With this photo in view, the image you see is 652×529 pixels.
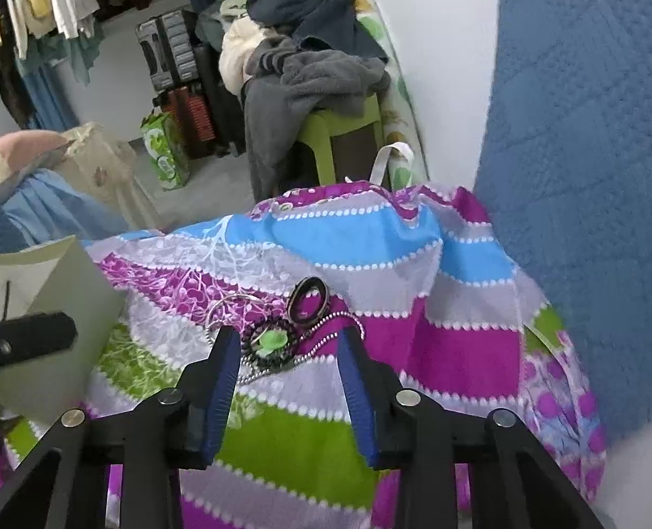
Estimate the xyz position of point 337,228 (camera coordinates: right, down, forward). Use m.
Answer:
(0.013, -0.039, 0.362)

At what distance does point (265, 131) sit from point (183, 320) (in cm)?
54.0

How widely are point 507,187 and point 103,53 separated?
2.441m

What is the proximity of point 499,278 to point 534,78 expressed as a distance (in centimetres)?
19.5

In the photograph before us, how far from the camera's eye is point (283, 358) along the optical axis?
0.874 feet

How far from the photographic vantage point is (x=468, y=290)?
0.294 m

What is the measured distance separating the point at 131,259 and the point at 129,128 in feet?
7.207

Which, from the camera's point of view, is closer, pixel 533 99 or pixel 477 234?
pixel 533 99

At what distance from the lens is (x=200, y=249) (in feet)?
1.231

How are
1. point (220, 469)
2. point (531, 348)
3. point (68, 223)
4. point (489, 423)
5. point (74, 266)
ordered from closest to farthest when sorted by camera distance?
point (489, 423), point (220, 469), point (531, 348), point (74, 266), point (68, 223)

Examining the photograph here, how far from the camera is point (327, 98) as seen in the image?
23.95 inches

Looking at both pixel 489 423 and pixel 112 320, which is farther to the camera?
pixel 112 320

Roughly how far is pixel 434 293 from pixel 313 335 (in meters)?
0.115

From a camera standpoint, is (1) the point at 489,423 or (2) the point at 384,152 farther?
(2) the point at 384,152

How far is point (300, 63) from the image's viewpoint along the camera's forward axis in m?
0.619

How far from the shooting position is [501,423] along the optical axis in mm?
70

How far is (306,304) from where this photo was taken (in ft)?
1.022

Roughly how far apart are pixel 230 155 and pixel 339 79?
1.177 m

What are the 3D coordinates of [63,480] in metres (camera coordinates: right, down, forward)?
(-0.053, 0.047, 0.041)

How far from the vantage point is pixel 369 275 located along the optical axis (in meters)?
0.331

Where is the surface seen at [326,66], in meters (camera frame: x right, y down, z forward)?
(0.012, -0.403, 0.585)

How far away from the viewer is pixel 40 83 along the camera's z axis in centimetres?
136.7

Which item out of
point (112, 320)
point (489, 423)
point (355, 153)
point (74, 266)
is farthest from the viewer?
point (355, 153)
